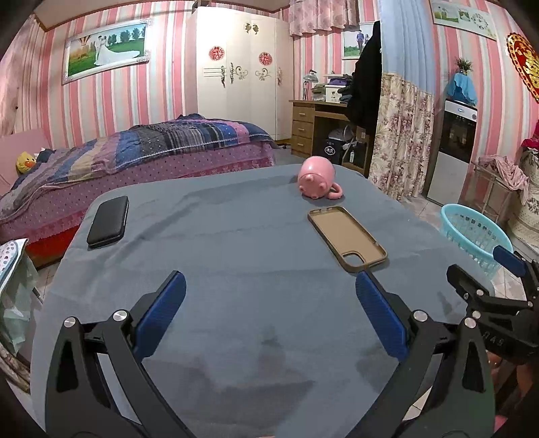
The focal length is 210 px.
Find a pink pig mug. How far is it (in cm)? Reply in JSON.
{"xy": [316, 178], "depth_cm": 39.8}
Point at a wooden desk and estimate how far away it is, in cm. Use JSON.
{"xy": [313, 125], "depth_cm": 226.0}
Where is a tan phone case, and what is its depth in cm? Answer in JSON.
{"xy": [347, 238], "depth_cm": 30.5}
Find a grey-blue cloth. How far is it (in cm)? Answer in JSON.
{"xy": [236, 270], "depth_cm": 25.5}
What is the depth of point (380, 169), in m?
1.155
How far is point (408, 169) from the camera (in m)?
1.313
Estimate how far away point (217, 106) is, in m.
2.357
